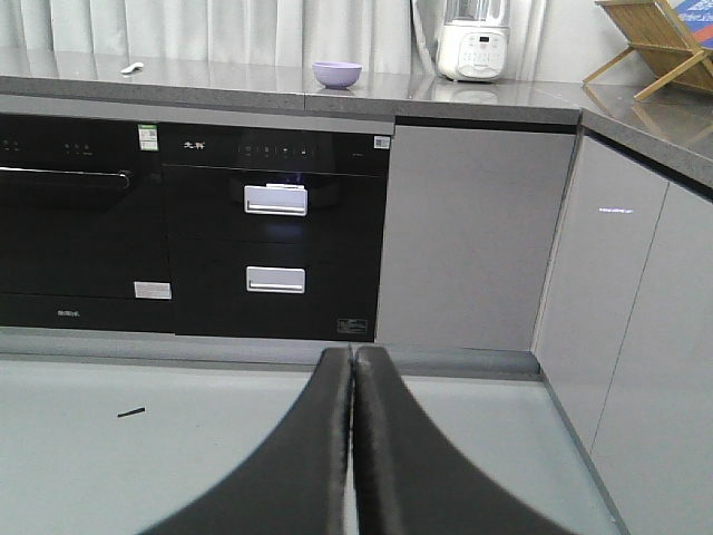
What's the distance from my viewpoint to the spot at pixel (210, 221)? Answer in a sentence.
The spot at pixel (210, 221) lies at roughly 1.48 metres from the camera.
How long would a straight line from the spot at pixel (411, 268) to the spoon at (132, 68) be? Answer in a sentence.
As the crow flies, the spot at pixel (411, 268) to the spoon at (132, 68) is 0.94 metres.
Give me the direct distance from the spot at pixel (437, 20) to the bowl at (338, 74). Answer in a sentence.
Between the spot at pixel (437, 20) and the bowl at (338, 74), the distance is 0.67 metres.
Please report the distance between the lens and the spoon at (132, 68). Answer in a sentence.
From the viewpoint of this photo, the spoon at (132, 68) is 1.51 metres away.
